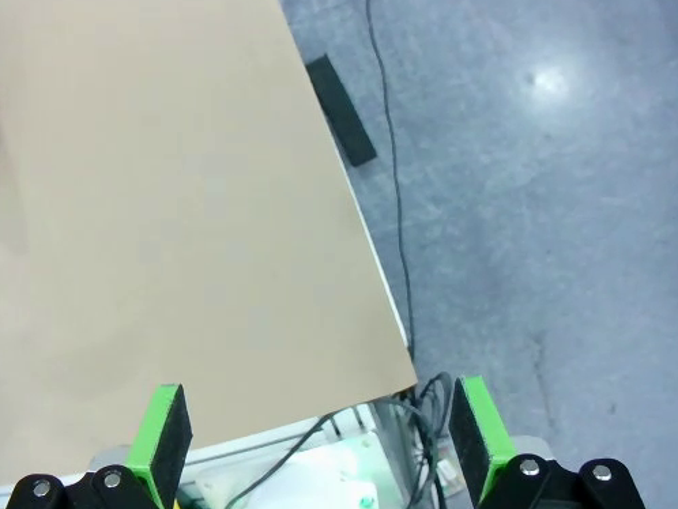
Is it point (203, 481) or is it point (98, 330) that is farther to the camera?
point (203, 481)

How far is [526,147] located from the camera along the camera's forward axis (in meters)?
1.231

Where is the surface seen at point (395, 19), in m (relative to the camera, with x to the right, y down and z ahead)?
(0.149, -0.595, 1.161)

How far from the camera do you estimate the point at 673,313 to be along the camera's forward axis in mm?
1341

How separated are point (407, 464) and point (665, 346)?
1.276 m

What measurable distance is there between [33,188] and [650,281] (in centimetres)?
154.9

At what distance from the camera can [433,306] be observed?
4.358 ft

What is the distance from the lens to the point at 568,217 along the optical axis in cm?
127.1

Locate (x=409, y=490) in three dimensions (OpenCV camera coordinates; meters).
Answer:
(0.089, 0.292, 0.564)

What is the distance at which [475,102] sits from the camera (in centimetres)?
120.7

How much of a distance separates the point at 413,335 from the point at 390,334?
980 mm

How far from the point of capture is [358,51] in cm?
118.2

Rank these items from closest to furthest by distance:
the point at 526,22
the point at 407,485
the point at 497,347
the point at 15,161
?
the point at 15,161, the point at 407,485, the point at 526,22, the point at 497,347

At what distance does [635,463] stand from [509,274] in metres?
0.950

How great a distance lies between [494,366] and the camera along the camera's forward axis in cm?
136.8

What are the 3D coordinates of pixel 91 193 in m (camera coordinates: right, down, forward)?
(-0.198, -0.049, 0.363)

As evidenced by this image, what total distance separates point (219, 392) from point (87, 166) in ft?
0.717

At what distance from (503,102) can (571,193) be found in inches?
12.35

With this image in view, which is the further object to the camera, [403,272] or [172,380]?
[403,272]

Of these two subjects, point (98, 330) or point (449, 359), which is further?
point (449, 359)

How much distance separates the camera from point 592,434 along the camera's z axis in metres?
1.432

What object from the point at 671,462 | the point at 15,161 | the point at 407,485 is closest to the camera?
the point at 15,161

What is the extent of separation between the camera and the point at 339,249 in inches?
14.86
